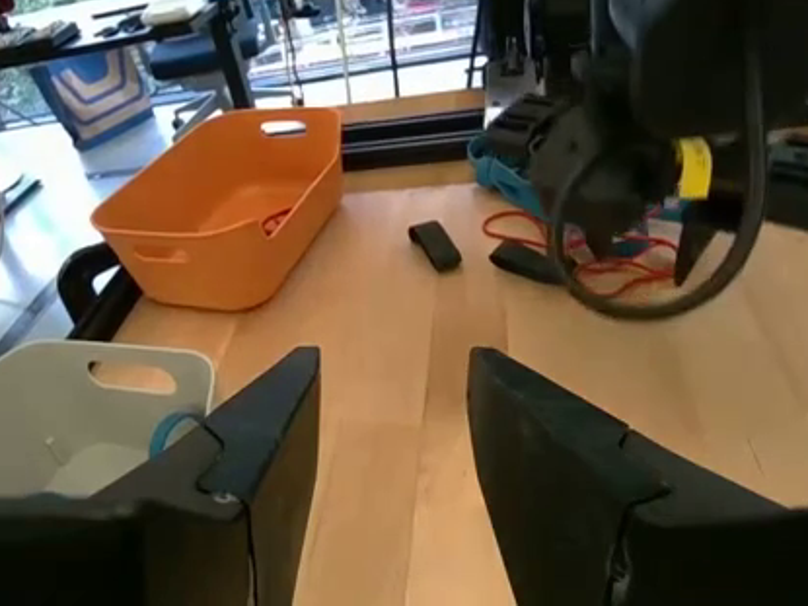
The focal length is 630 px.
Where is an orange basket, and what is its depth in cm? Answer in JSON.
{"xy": [226, 205], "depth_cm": 59.5}
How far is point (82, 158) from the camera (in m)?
3.29
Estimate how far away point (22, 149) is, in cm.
352.6
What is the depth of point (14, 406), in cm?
34.2
